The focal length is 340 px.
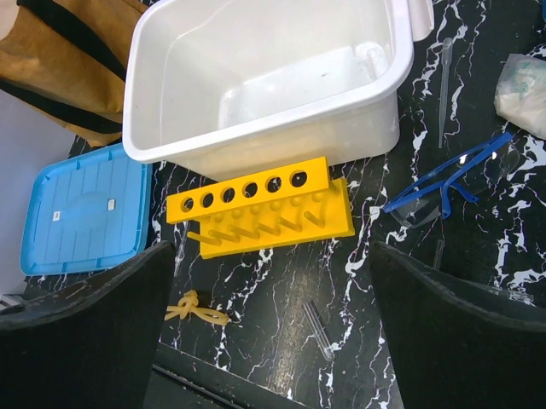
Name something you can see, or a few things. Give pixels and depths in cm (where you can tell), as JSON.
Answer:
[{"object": "blue-framed clear safety glasses", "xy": [444, 183]}, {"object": "clear test tube", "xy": [318, 331]}, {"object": "clear pipette", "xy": [444, 85]}, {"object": "white bin", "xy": [256, 136], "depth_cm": 33.0}, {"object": "small clear packet", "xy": [525, 94]}, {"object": "yellow tube rack", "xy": [260, 209]}]

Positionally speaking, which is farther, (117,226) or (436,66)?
(117,226)

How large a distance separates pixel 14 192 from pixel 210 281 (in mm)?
512

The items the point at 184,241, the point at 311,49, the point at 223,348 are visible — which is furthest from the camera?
the point at 184,241

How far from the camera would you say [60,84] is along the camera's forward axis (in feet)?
1.57

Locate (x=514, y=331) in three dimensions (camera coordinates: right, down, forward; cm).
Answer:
(4.2, 2.2, 5.9)

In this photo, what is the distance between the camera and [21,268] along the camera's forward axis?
26.69 inches

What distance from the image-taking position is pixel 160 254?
13.0cm

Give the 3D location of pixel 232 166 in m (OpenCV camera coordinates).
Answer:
(-0.058, -0.055, 0.441)

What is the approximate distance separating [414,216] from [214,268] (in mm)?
294

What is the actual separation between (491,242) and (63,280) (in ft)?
2.36

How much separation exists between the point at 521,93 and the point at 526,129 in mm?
42

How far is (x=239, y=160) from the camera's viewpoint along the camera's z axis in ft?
1.38

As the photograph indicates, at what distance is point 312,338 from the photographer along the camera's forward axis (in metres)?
0.42

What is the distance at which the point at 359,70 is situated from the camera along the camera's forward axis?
48.8 centimetres

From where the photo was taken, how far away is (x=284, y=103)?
0.53 meters

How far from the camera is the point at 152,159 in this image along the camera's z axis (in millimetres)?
372

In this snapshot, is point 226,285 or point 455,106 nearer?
point 455,106
